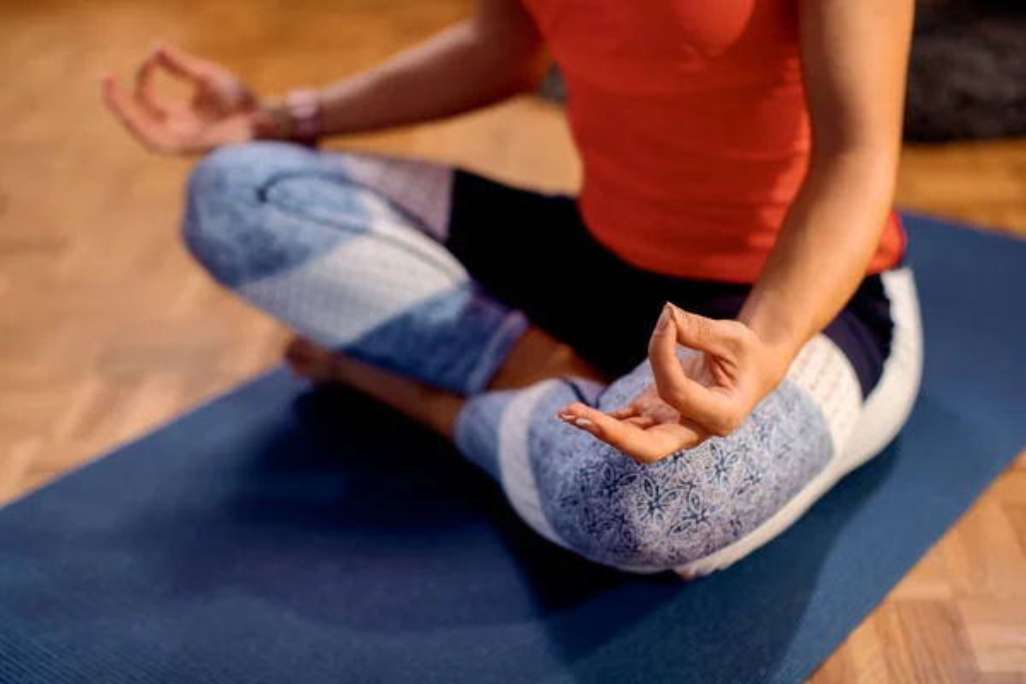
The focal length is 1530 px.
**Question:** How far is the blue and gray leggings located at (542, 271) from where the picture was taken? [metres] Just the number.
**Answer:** 1.51

